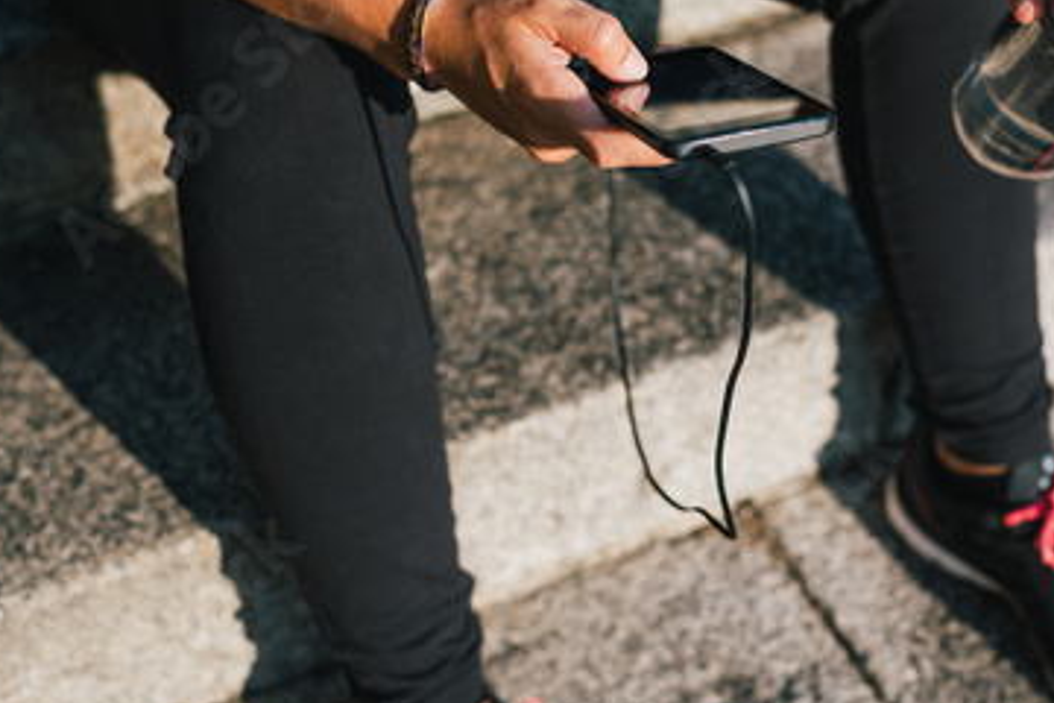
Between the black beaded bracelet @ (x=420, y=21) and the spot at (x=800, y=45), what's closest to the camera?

the black beaded bracelet @ (x=420, y=21)

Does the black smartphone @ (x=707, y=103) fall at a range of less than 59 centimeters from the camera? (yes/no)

no

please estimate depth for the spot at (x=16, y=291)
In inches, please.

about 56.7 inches

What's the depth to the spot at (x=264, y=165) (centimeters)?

about 110.2 centimeters

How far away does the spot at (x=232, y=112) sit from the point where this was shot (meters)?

about 1.098 meters

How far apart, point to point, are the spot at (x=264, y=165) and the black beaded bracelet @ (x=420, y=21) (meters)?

about 0.118 meters

